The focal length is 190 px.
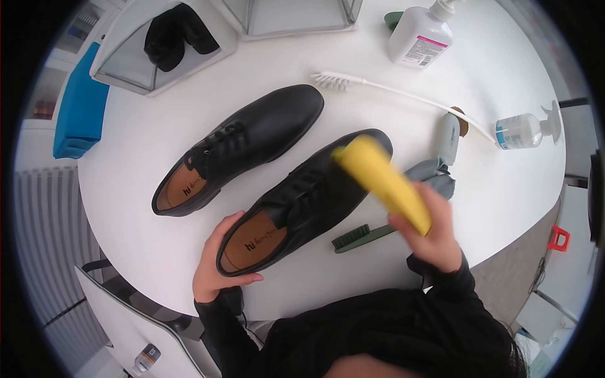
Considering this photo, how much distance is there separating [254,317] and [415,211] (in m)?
0.360

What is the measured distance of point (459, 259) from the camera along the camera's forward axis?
0.665 ft

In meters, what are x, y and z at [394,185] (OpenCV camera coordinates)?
(0.082, -0.012, 0.173)

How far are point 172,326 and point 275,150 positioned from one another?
652 millimetres

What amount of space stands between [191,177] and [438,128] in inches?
16.55

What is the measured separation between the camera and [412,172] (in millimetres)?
271

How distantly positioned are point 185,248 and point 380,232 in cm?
37.3

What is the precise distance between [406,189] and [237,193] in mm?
251

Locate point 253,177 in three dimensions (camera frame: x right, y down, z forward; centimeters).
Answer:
(-9.1, -3.4, 30.2)

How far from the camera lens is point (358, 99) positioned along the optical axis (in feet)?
0.906

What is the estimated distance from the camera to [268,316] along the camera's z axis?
12.89 inches

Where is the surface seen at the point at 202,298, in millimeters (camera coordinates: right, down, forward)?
(-178, 166, 252)

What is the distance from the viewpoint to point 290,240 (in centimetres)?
22.5

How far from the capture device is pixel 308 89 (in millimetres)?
252

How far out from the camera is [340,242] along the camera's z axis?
284 millimetres

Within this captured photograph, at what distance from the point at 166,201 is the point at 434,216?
0.373m

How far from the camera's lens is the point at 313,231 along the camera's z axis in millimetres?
250

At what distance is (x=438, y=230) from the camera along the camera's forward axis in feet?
0.584
